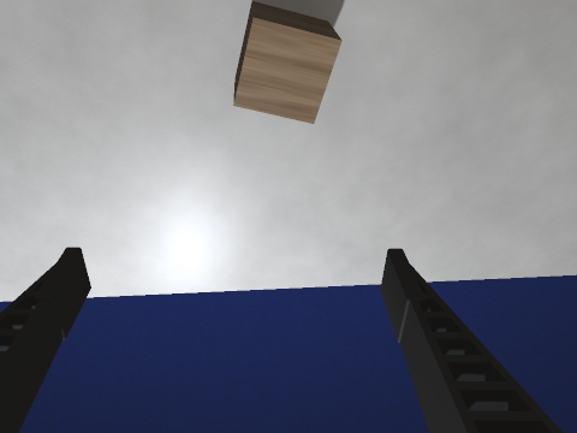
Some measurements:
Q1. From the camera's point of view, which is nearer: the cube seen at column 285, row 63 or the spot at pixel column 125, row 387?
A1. cube seen at column 285, row 63

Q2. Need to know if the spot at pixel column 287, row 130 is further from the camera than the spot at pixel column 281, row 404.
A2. Nope.

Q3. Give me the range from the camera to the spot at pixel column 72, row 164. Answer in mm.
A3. 326

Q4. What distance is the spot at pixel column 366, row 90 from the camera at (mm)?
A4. 314

